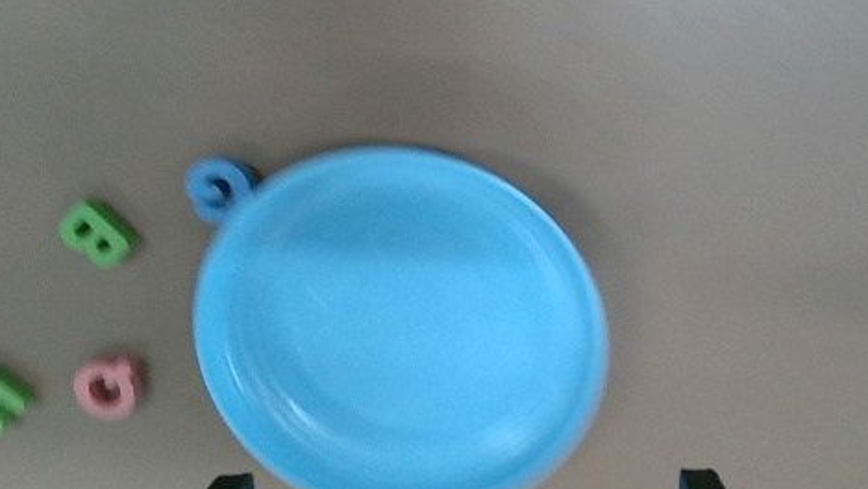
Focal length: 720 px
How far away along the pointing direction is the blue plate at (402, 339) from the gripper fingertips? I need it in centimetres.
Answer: Approx. 20.1 centimetres.
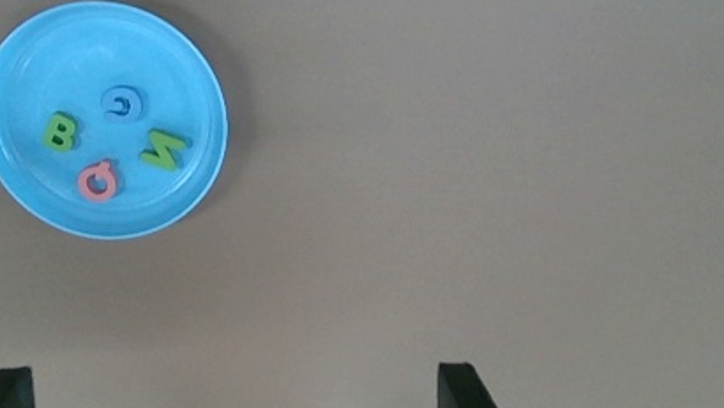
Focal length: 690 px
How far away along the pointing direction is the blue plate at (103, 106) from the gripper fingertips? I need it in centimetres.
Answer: Approx. 40.1 centimetres.
